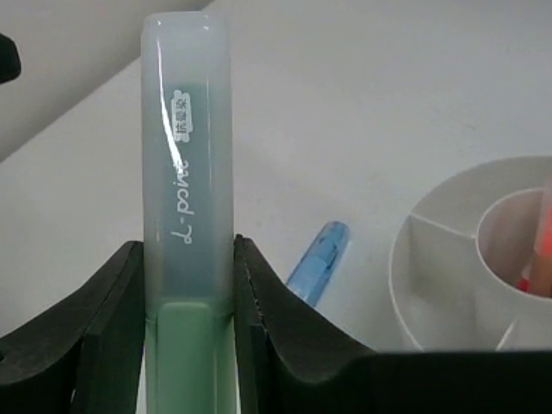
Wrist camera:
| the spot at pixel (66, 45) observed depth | 64 cm |
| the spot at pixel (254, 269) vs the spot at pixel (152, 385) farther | The spot at pixel (152, 385) |
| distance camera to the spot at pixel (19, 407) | 5 cm |
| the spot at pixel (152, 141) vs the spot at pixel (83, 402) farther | The spot at pixel (152, 141) |
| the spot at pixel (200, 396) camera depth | 14 cm |
